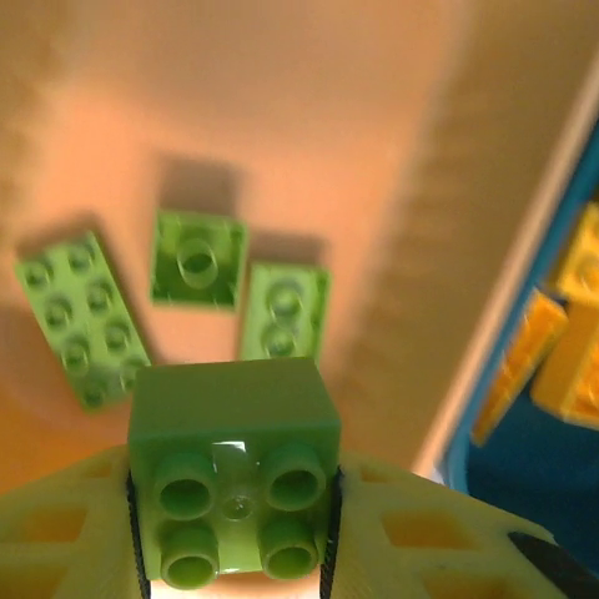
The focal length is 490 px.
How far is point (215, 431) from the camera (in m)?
0.07
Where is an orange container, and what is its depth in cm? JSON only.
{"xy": [392, 144], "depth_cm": 19.1}
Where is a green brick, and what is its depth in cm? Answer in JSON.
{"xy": [233, 442], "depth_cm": 7.3}
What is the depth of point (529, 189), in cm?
14.3
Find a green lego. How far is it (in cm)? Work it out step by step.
Position in the image: (200, 250)
Edge pixels: (154, 256), (243, 265)
Size in pixels = sqrt((243 - 154)^2 + (265 - 256)^2) = 89 px
True size: about 3.1 cm
Distance from the camera = focal length * true size / size in pixels = 490 * 3.1 / 89 = 17.1 cm
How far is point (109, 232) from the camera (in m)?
0.18
